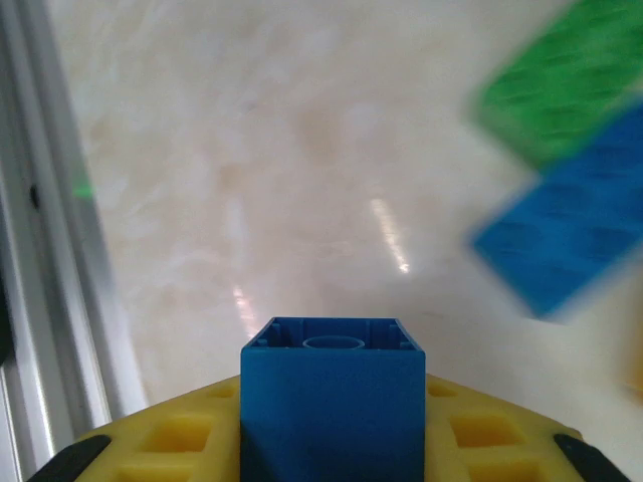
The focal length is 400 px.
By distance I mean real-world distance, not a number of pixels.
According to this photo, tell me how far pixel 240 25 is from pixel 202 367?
5.52 inches

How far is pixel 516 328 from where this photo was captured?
125mm

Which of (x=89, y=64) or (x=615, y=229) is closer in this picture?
(x=615, y=229)

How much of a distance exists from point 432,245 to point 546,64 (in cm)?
6.4

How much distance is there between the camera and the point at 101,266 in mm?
164

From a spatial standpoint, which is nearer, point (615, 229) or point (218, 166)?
point (615, 229)

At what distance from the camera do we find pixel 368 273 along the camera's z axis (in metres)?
0.138

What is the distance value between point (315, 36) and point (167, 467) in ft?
0.508

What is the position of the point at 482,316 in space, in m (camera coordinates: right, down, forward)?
(0.052, 0.023, 0.128)

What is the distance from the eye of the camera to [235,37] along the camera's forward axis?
0.166 metres

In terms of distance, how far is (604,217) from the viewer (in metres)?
0.107

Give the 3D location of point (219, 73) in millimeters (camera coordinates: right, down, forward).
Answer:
(-43, -72, 165)

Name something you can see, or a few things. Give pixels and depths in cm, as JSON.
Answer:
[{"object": "green brick", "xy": [558, 84], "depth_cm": 11.5}, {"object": "blue brick", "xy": [332, 397], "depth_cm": 6.0}]

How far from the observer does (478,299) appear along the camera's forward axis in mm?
129

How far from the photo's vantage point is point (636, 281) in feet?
0.393

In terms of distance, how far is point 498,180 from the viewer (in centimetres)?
13.3

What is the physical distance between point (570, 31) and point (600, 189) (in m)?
0.049

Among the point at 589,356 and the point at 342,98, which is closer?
the point at 589,356
